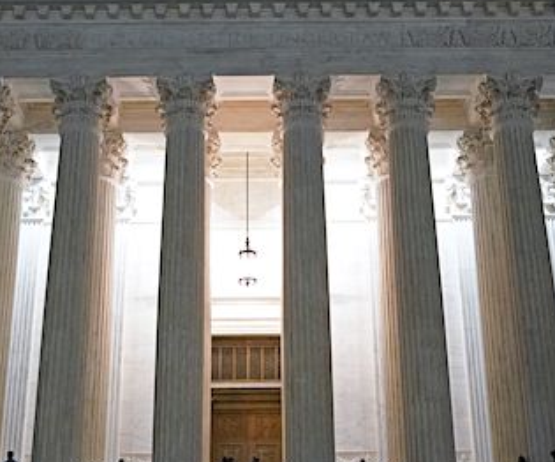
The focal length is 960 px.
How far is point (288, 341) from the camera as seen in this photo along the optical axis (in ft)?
88.5

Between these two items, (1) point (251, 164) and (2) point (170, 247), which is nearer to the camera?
(2) point (170, 247)

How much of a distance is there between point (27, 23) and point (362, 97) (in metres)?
11.0

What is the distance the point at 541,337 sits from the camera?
27.2m

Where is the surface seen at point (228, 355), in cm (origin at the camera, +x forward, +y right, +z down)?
(3642, -187, 472)

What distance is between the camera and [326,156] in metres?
36.1

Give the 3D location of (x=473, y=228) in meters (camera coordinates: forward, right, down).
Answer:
(34.48, 6.88, -0.07)

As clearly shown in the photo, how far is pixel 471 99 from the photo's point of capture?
105 feet

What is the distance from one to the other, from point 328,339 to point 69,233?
8.24 meters

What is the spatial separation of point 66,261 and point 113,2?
847 cm

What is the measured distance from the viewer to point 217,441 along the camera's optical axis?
35067 mm

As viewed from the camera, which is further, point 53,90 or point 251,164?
point 251,164

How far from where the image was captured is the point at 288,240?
93.0ft

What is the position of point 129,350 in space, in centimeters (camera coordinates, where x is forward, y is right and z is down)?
(3576, -555, 445)

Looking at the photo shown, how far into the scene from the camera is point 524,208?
29.0m

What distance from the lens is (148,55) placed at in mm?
30380

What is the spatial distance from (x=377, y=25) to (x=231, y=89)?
4.96m

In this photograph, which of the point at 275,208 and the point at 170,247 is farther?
the point at 275,208

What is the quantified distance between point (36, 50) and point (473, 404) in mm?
18585

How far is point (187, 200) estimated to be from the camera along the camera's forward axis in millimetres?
28919

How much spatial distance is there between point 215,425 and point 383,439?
20.3ft
